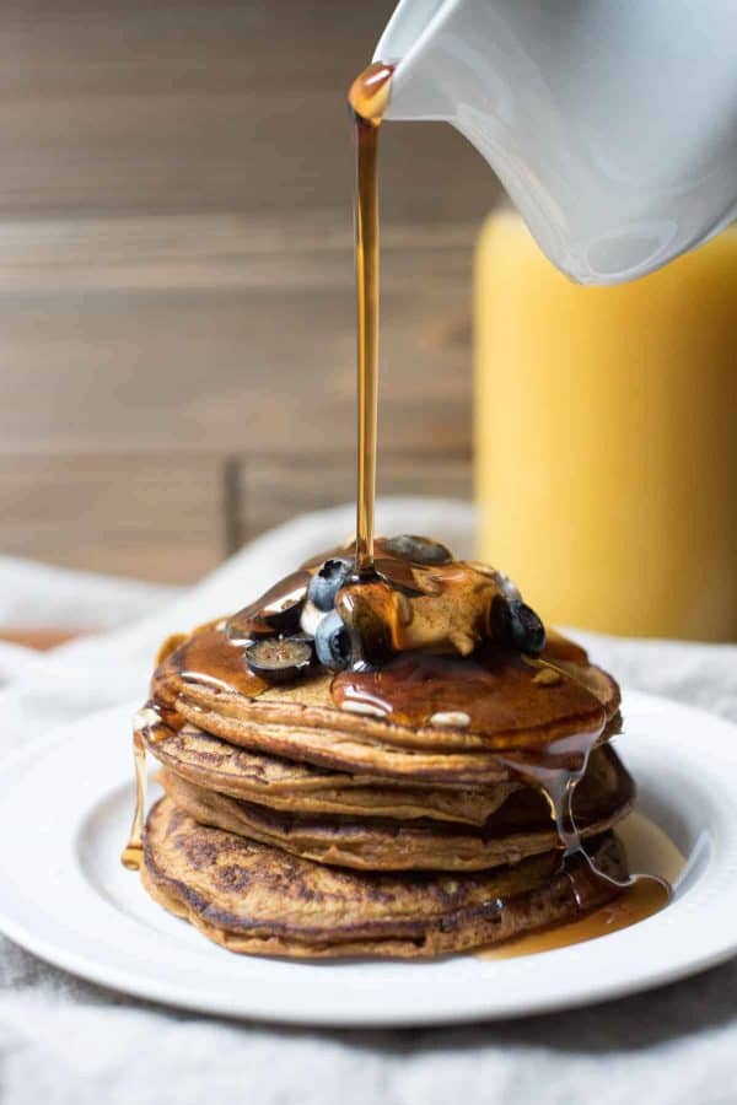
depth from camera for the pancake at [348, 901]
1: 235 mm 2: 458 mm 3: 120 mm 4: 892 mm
2
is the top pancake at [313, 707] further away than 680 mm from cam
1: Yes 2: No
2
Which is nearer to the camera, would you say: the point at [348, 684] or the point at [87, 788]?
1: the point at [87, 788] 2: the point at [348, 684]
2
